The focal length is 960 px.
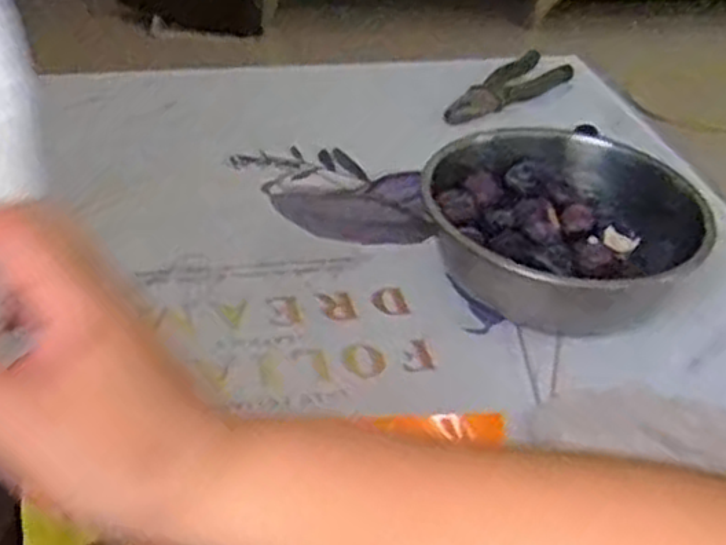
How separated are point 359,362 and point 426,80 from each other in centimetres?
53.1

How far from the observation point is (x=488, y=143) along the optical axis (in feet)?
2.724

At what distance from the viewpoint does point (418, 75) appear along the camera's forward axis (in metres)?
1.136

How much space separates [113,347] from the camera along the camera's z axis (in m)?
0.297

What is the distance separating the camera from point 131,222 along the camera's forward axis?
847 mm

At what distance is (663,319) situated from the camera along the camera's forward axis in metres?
0.732

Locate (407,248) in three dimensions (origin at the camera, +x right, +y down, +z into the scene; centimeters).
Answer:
(3.7, -2.0, 79.7)

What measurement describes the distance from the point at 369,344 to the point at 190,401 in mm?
420

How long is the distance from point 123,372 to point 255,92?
924 mm

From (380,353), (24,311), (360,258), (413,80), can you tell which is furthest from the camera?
(413,80)

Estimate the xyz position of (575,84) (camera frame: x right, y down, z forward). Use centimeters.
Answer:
(25.2, -22.3, 115.3)

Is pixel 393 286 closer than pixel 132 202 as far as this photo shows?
Yes

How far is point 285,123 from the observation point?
1199 mm

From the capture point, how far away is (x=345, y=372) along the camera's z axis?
0.692m

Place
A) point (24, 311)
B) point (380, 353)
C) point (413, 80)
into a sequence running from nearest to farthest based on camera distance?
1. point (24, 311)
2. point (380, 353)
3. point (413, 80)

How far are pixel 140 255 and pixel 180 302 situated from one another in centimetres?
12.2

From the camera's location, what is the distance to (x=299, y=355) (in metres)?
0.703

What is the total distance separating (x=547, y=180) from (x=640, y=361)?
187 mm

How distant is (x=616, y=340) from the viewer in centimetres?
72.4

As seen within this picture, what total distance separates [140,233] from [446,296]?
280 millimetres

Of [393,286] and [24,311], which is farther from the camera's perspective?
[393,286]

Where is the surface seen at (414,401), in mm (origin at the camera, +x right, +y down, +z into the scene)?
(36, 89, 668)

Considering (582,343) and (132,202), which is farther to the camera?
(132,202)
